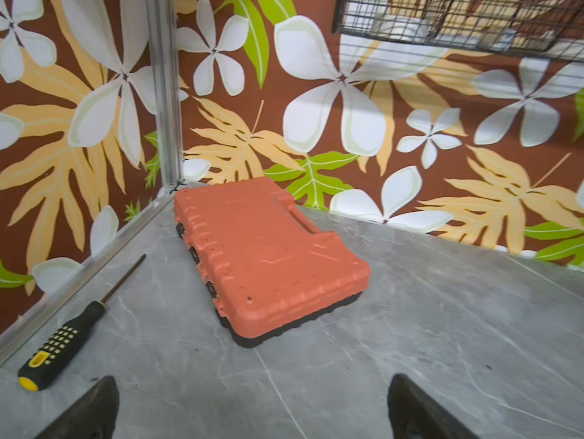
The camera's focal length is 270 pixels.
> left or right for the toolbox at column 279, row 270
right
> Teleop check — nudging the hand 0.3 metres forward, would it still be short of the toolbox?
no
> What's the sideways correction so the jaws line up with the screwdriver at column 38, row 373 (metres)?
0.188 metres left
> How much reach is still needed along the approach axis to get level with the screwdriver (metres)?
0.100 metres
